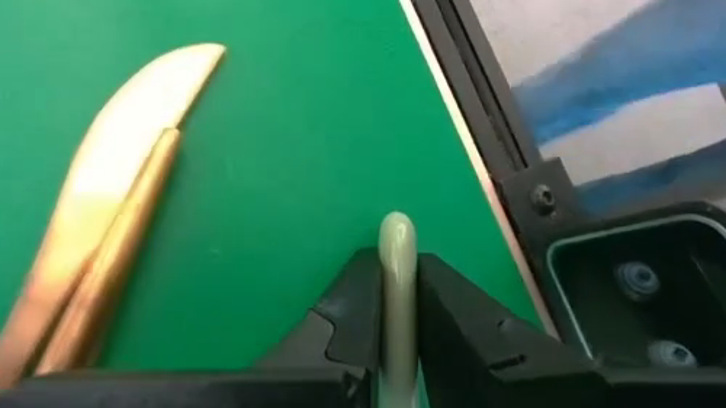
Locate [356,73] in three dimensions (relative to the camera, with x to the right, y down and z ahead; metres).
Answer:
(-0.002, -0.031, 0.109)

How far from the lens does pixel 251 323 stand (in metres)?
0.095

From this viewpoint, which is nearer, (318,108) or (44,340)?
(44,340)

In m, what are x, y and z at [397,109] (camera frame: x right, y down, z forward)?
(0.008, -0.023, 0.112)

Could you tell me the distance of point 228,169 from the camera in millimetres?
96

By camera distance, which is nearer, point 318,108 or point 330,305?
point 330,305

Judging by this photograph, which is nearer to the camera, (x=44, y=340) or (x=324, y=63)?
(x=44, y=340)

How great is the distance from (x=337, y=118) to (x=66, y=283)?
6.2cm

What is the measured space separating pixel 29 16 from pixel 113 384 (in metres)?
0.084

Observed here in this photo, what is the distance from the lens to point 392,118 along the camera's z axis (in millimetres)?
111

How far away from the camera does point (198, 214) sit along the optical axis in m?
0.093

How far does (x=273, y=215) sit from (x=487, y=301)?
0.151 ft

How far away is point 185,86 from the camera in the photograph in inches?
3.67

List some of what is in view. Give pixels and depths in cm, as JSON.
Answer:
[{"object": "gold knife", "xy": [103, 217], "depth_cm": 8.4}, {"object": "cream handle", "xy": [395, 251], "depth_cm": 9.4}]

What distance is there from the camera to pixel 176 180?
9.2 centimetres

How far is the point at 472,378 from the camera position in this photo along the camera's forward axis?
69mm

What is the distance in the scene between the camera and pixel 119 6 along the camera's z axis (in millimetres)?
92
